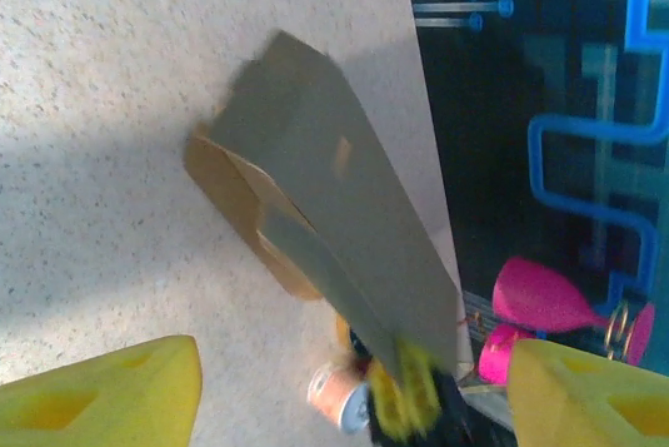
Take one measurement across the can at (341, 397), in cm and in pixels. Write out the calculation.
Real span ≈ 6.4 cm
Endpoints: (326, 416), (359, 377)
Span in pixels = sqrt((359 - 326)^2 + (416 - 377)^2) = 51 px
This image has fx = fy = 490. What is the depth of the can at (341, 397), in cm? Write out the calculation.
Depth = focal length * real span / span in pixels = 490 * 6.4 / 51 = 61.5 cm
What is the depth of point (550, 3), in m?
0.490
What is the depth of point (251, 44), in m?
0.457
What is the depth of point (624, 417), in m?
0.070
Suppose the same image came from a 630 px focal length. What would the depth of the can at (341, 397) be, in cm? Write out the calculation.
Depth = focal length * real span / span in pixels = 630 * 6.4 / 51 = 79.1 cm
